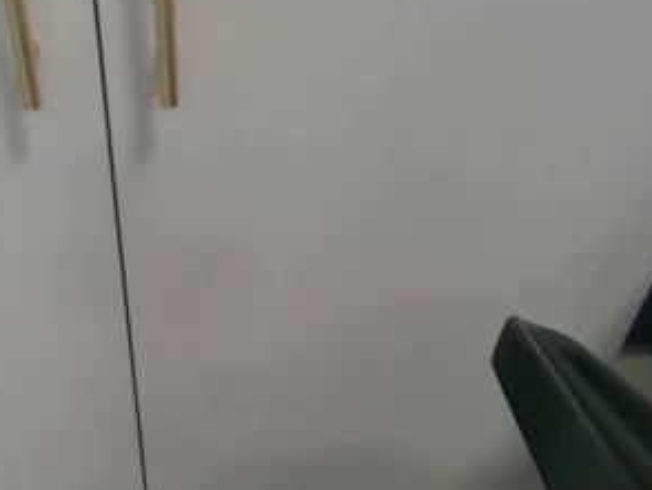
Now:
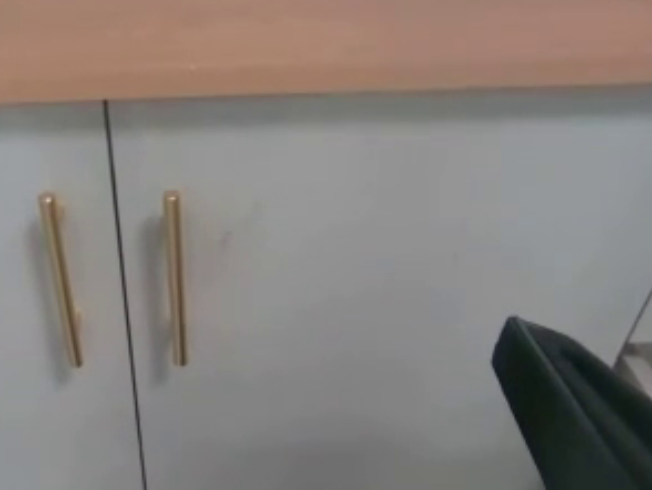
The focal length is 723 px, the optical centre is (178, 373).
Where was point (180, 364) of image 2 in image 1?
[169, 107]
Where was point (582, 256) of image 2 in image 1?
out of view
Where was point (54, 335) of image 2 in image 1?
[4, 71]
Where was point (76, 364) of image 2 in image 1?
[33, 108]
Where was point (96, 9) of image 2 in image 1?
out of view
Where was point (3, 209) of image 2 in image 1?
out of view
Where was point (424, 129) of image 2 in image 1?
out of view
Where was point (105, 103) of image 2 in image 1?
out of view
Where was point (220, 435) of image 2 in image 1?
[220, 240]
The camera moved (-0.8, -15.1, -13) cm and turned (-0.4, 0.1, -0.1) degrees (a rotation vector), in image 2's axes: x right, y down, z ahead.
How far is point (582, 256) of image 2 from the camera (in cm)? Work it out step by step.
In image 1: out of view, so can't triangulate
Depth: about 51.1 cm
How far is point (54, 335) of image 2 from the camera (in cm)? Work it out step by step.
In image 1: (4, 71)
Lens distortion: small
Corrected for the turn = (4, 71) rotated by (0.4, -0.1, 0.1) degrees = (3, 65)
Disparity in y = 65 - 335 = -270 px
Pixels from centre = 65 - 373 = -308 px
Depth = (focal length * move down - pixels from centre * move ahead) / disparity = (723 * (-15.1) - (-308) * (-13)) / (-270) = (-10917.3 - 4004) / (-270) = -14921.3 / (-270) = 55.3 cm
